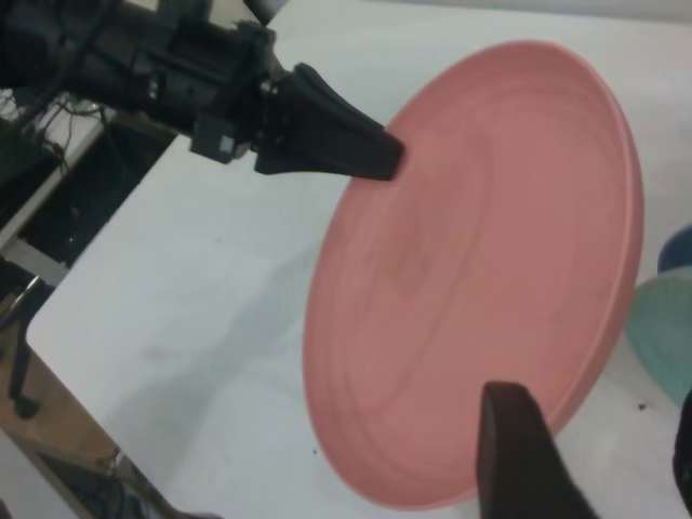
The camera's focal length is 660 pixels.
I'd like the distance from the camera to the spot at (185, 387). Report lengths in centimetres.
approximately 65.3 cm

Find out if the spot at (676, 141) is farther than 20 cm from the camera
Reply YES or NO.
YES

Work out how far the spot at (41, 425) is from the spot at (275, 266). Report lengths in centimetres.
approximately 169.9 cm

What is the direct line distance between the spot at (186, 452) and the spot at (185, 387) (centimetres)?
approximately 6.9 cm

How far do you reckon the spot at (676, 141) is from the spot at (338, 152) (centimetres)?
approximately 30.6 cm

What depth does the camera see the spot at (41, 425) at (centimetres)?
approximately 205.6 cm

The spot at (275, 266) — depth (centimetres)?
approximately 67.6 cm

